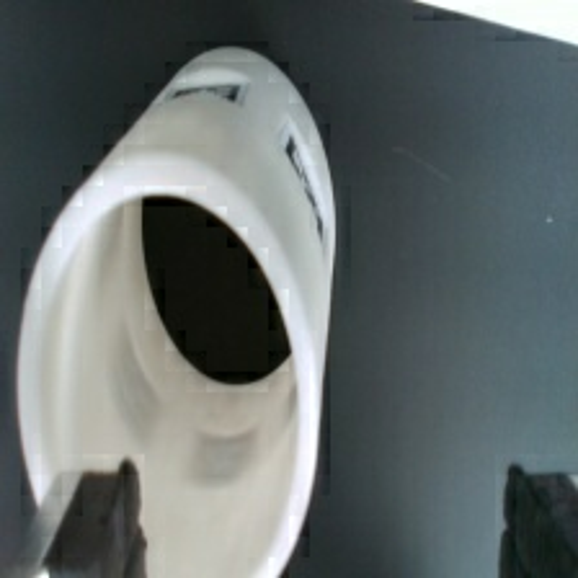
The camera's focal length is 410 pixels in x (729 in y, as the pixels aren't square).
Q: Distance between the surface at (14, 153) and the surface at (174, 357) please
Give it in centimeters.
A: 8.4
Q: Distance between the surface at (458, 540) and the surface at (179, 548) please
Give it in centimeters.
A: 15.0
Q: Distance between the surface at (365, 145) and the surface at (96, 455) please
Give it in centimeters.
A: 12.2
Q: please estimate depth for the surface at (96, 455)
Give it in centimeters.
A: 11.3
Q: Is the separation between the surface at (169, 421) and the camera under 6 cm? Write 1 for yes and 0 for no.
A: 0
